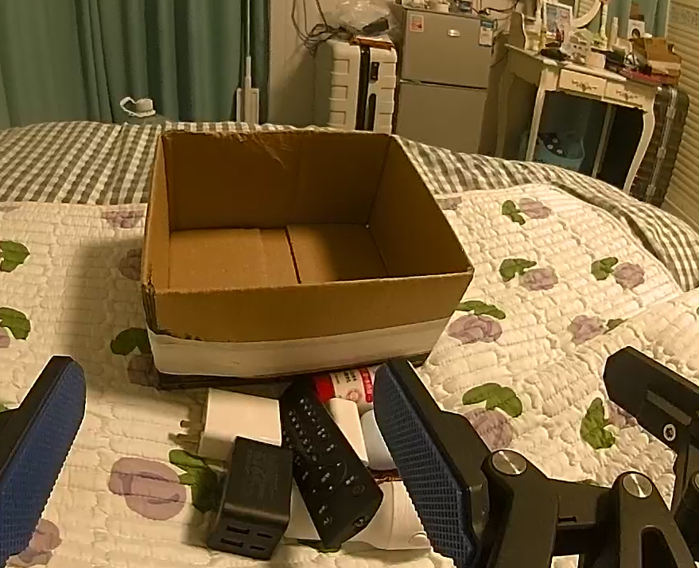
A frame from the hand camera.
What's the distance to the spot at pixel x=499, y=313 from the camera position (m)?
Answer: about 0.452 metres
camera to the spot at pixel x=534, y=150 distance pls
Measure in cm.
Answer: about 207.6 centimetres
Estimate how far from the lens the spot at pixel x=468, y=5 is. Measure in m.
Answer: about 1.767 metres
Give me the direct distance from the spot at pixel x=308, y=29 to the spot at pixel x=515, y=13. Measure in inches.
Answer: about 39.6 inches
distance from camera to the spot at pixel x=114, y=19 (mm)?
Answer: about 1868 millimetres
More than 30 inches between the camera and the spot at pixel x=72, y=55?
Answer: yes
